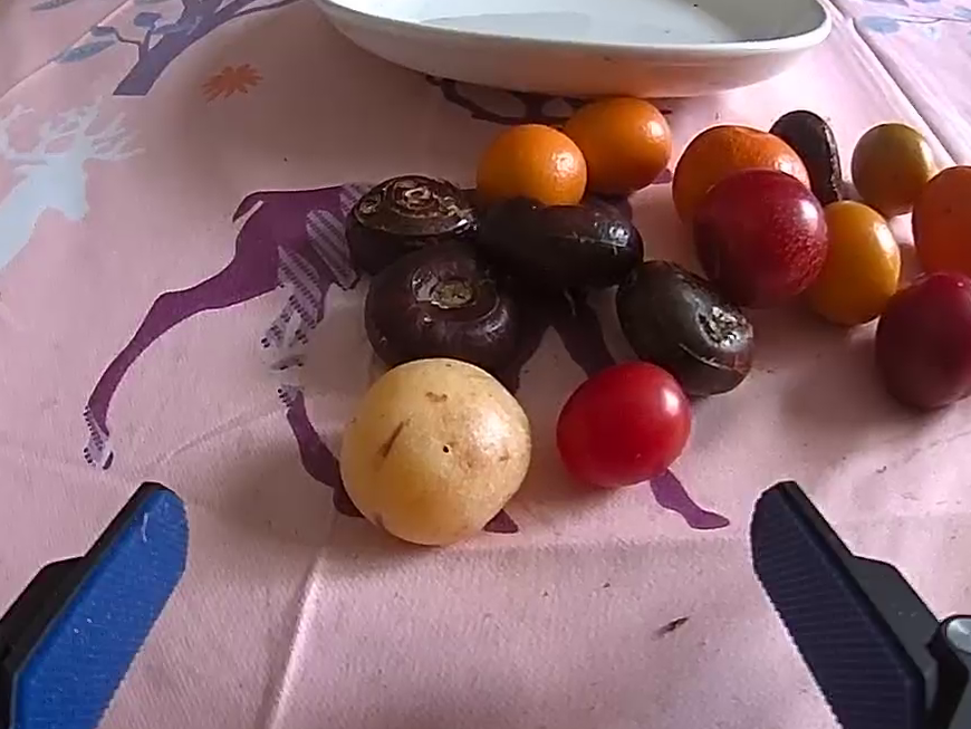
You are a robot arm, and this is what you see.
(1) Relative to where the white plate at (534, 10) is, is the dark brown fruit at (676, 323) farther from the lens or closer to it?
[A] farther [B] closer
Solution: [B]
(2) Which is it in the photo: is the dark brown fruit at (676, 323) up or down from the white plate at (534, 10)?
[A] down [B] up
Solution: [A]
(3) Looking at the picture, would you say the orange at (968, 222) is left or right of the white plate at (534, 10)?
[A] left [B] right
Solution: [B]
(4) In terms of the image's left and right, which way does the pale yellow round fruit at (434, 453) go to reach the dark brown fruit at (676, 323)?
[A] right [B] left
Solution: [A]
